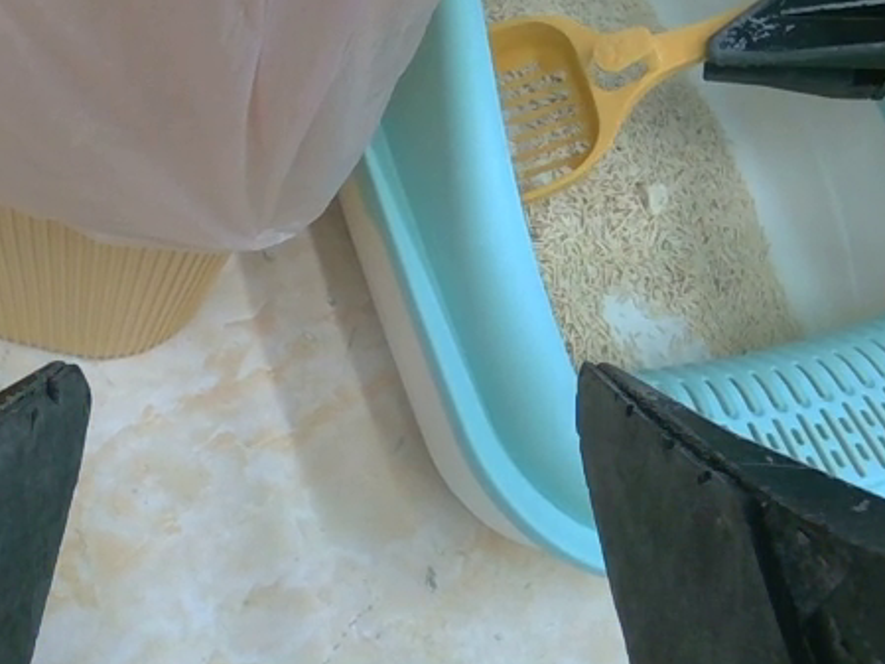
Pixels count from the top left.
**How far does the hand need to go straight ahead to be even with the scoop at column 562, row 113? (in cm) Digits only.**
29.1

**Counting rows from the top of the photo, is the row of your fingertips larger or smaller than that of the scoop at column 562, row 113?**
larger

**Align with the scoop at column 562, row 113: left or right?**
right

